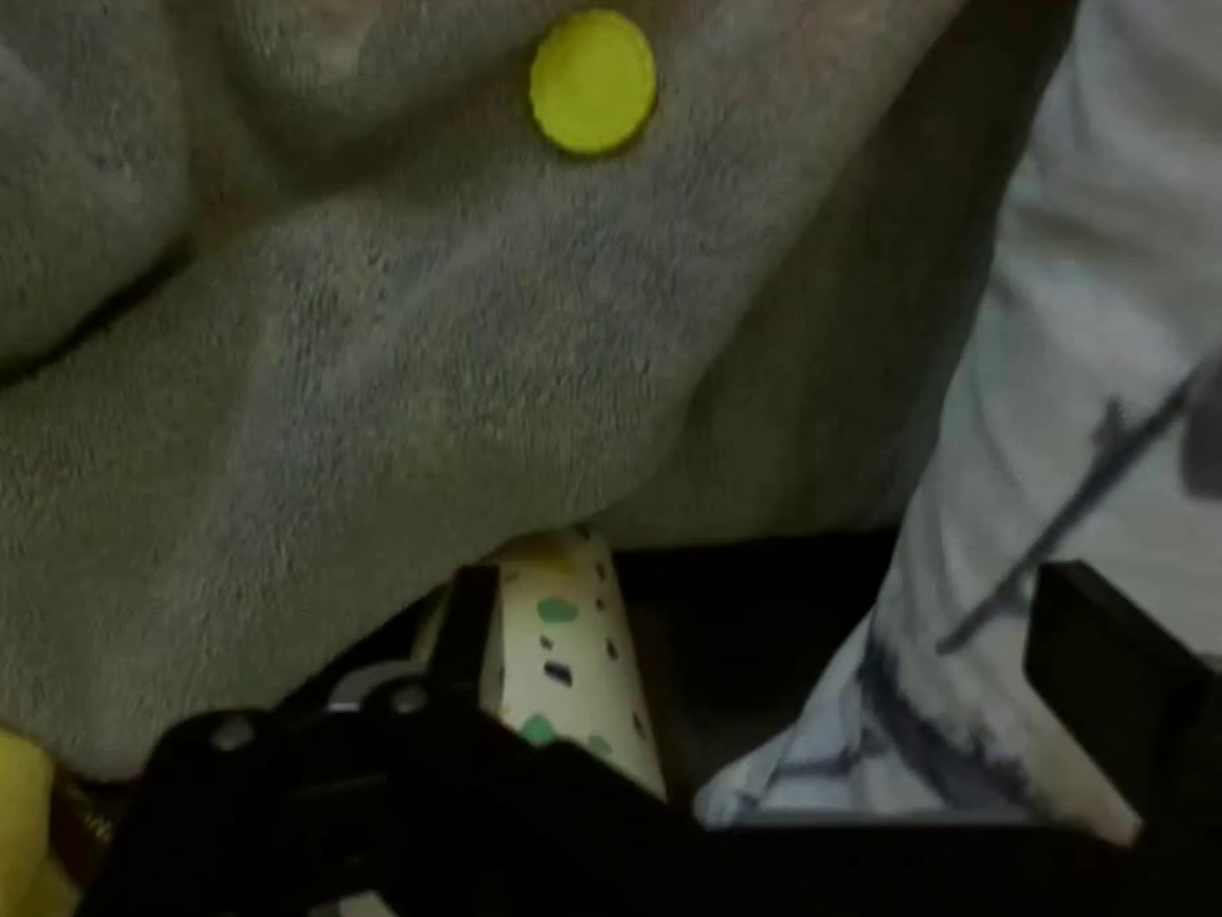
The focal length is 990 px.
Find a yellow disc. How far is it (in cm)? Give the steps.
Position in the image: (595, 70)
Endpoints: (531, 81), (655, 81)
Apparent size = 655 - 531 = 124 px
Actual size ≈ 3.0 cm
Distance from the camera = focal length × actual size / apparent size = 990 × 3.0 / 124 = 24.0 cm
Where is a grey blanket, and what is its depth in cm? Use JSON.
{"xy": [207, 332], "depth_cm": 22.6}
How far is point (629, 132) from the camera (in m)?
0.236
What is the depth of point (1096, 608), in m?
0.139
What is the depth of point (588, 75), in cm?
23.6
